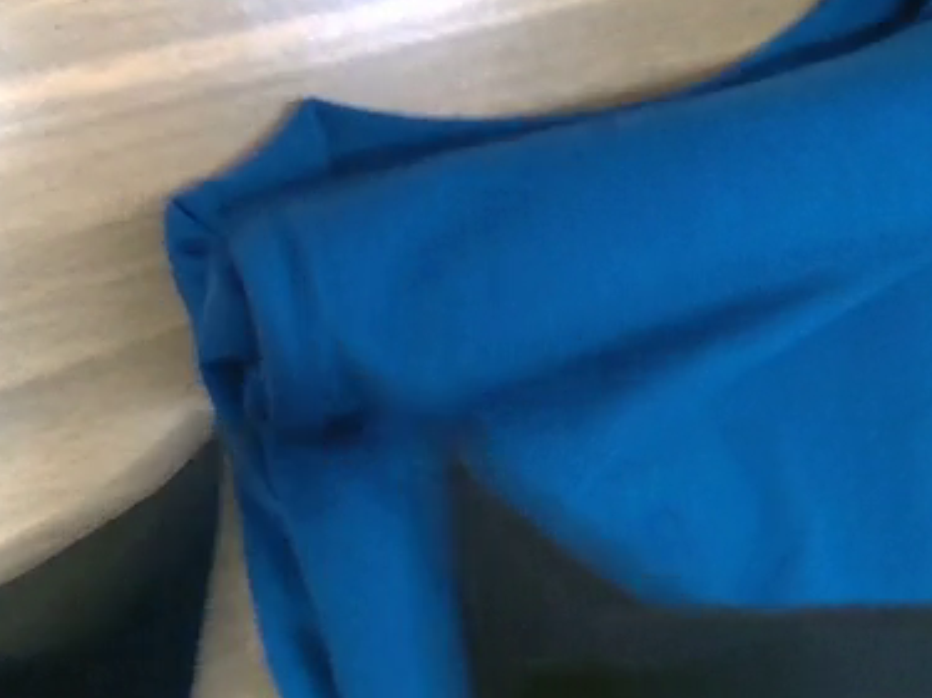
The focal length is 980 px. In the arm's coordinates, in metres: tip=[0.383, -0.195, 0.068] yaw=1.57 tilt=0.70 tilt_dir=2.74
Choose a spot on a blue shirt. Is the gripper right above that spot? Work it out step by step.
Blue shirt: pixel (764, 301)
Where the gripper would land: (293, 392)
Error right in the picture ≈ 0.095 m
Error up in the picture ≈ 0.009 m
Picture right, in the arm's axes = (cos(yaw), sin(yaw)) = (cos(1.57), sin(1.57)) = (0.001, 1.000)
Picture up, in the arm's axes = (-sin(yaw), cos(yaw)) = (-1.000, 0.001)
Move = error right · picture right + error up · picture up = 0.095 · (0.001, 1.000) + 0.009 · (-1.000, 0.001) = (-0.009, 0.095) m
Goal = tip + move = (0.383, -0.195) + (-0.009, 0.095) = (0.374, -0.100) m
Distance to move = √((-0.009)² + 0.095²) = 0.095 m
Lined up (within 0.02 m)? 0.095 ≥ 0.02, so no
